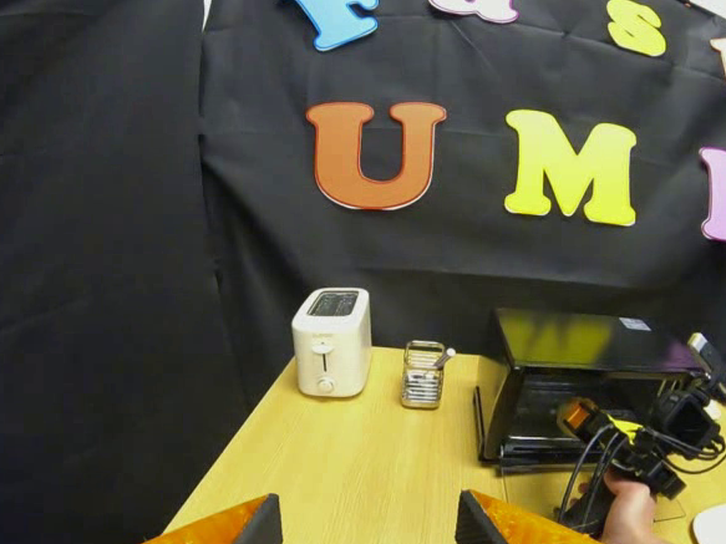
What's the range from the camera to the surface at (580, 237)?
=> 826 mm.
Depth reading at the wooden counter near (358, 523)?
=> 373 mm.
Q: distance between the surface at (264, 315) and the wooden counter near (358, 523)?
=> 663 mm.
Is the surface at (492, 441) more than 1000 mm from where the picture was taken? (yes/no)
=> No.
